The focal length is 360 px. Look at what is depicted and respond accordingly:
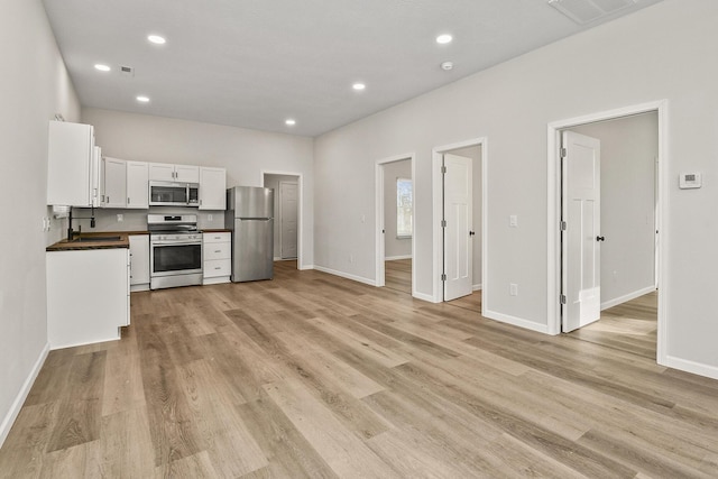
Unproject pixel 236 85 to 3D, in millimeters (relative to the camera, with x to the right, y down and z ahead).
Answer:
(-1585, -1984, 4625)

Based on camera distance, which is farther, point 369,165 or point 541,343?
point 369,165

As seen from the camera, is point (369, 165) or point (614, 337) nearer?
point (614, 337)

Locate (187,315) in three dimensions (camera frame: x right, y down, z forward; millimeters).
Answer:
(-2007, 895, 4203)

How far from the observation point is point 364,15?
301 cm

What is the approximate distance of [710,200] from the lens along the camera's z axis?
8.34 ft

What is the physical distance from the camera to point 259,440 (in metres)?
1.86

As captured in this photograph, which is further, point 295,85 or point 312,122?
point 312,122

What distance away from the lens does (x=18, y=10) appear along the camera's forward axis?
225 cm

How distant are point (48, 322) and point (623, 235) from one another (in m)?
6.36

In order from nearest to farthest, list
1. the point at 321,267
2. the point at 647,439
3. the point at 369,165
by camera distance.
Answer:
the point at 647,439 < the point at 369,165 < the point at 321,267

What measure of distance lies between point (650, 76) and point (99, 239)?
5959 millimetres

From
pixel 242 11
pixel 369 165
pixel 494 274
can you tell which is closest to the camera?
pixel 242 11

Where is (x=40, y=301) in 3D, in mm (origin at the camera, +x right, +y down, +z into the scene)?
(-2486, 482, 2801)

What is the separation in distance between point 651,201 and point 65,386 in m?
6.92

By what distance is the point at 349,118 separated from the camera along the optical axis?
6152 mm

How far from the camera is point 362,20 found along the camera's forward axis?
3098 millimetres

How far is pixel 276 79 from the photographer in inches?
174

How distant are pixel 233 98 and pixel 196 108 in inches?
34.5

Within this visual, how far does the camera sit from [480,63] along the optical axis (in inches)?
153

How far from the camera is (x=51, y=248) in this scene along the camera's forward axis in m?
3.04

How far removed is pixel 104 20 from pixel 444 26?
2.98m

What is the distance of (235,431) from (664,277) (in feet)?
10.6
